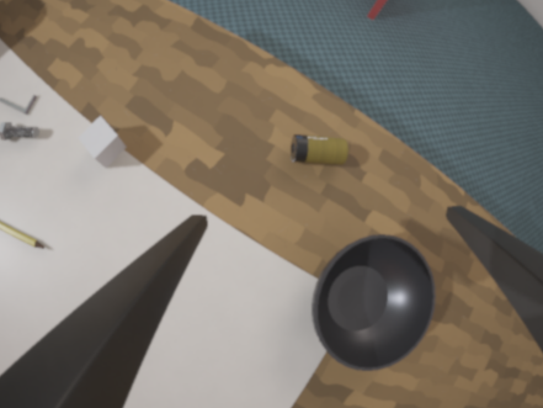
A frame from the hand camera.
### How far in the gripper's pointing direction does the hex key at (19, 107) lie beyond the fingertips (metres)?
0.11

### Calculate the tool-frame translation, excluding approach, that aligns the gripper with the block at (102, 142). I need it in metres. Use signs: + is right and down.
[-0.18, -0.01]

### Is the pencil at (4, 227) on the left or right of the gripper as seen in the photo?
left

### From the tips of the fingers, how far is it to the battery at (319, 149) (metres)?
0.15

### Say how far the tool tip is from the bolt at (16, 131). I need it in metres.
0.32

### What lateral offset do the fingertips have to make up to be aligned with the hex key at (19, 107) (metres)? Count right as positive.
-0.32

